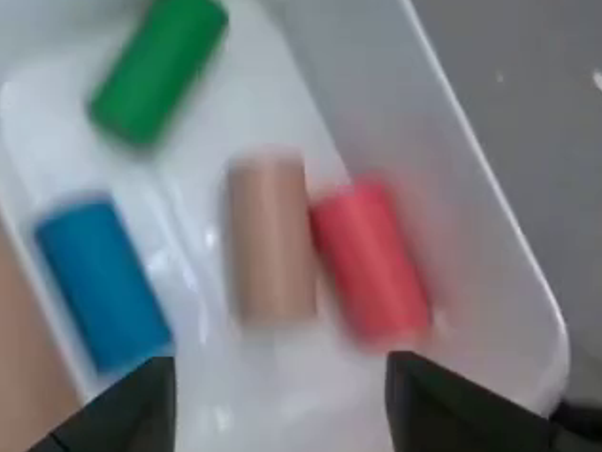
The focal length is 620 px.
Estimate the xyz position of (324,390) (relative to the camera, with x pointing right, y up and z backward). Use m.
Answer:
(0.009, -0.065, -0.243)

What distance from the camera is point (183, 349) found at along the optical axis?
234 mm

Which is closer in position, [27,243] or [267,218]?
[27,243]

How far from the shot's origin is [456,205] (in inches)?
8.19

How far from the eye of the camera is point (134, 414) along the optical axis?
0.251ft

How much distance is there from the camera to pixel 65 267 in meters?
0.200

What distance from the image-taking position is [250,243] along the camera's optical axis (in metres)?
0.223

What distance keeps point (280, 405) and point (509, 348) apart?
0.088 metres

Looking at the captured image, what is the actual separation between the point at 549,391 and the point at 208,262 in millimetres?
126

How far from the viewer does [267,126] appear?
0.258 m

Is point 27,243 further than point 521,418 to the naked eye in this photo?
Yes

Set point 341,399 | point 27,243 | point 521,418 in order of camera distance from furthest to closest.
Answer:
point 341,399 > point 27,243 > point 521,418

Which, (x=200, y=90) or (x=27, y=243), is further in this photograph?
(x=200, y=90)

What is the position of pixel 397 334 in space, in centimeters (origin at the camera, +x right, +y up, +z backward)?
(3.3, -3.9, -22.5)

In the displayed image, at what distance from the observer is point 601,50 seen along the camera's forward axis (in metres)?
0.309

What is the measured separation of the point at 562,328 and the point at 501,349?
0.081 ft

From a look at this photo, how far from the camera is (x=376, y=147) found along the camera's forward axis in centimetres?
23.8

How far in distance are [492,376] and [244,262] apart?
91 millimetres

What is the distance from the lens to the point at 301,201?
0.740ft

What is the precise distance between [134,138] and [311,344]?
0.105m

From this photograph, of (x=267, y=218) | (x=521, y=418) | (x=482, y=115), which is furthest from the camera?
(x=482, y=115)

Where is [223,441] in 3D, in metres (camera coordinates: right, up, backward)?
(-0.030, -0.083, -0.231)

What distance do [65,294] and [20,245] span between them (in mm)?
27
